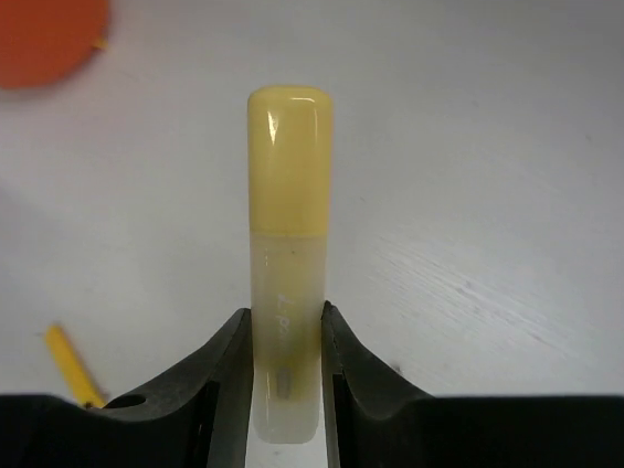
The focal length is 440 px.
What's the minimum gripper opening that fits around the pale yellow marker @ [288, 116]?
2.2 centimetres wide.
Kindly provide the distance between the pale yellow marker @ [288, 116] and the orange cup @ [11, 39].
Estimated: 27.3 centimetres.
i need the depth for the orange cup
I'd say 28.3 centimetres.
